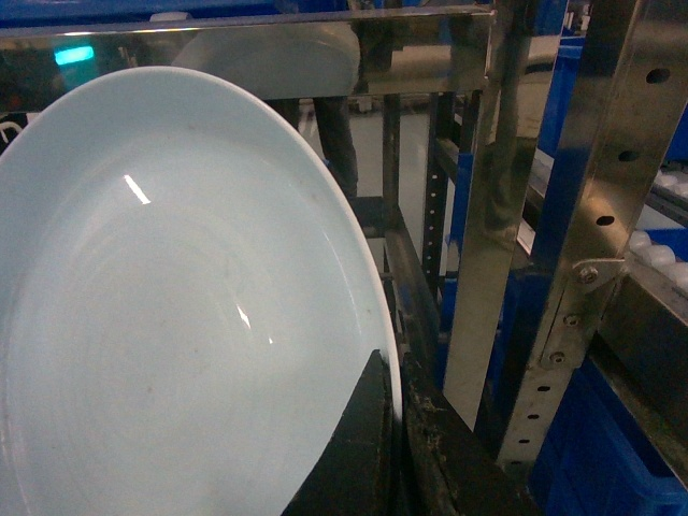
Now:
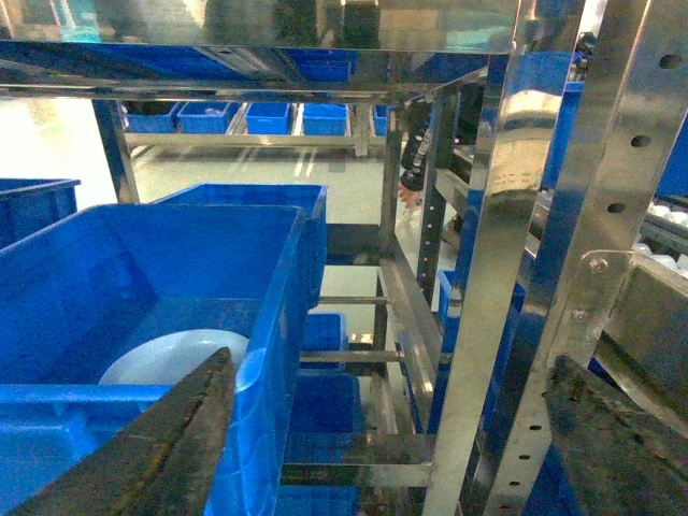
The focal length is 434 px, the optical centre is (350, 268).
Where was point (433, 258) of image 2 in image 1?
[438, 227]
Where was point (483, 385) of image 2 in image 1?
[477, 388]
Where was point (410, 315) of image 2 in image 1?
[413, 293]
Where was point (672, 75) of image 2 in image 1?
[661, 91]
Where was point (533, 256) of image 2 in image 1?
[527, 250]
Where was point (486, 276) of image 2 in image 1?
[474, 295]
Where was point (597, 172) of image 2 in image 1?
[584, 188]
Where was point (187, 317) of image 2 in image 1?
hidden
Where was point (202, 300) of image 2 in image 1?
hidden
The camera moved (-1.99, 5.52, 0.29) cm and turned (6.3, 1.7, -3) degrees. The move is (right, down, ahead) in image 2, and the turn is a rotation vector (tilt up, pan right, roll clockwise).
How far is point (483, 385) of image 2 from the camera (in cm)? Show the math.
In image 1: (477, 388)
Lens distortion: small
With the camera's turn undone = (477, 388) rotated by (-6.3, -1.7, 3) degrees = (460, 446)
Disparity in y = 446 − 385 = 61 px
Pixels from centre = 446 − 268 = 178 px
Depth = (focal length × move down − pixels from centre × move ahead) / disparity = (434 × 5.52 − 178 × 0.29) / 61 = (2395.68 − 51.62) / 61 = 2344.06 / 61 = 38.4 cm
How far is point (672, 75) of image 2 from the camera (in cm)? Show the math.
In image 1: (661, 91)
Lens distortion: small
With the camera's turn undone = (661, 91) rotated by (-6.3, -1.7, 3) degrees = (639, 162)
Disparity in y = 162 − 75 = 87 px
Pixels from centre = 162 − 268 = -106 px
Depth = (focal length × move down − pixels from centre × move ahead) / disparity = (434 × 5.52 − (-106) × 0.29) / 87 = (2395.68 − (-30.74)) / 87 = 2426.42 / 87 = 27.9 cm
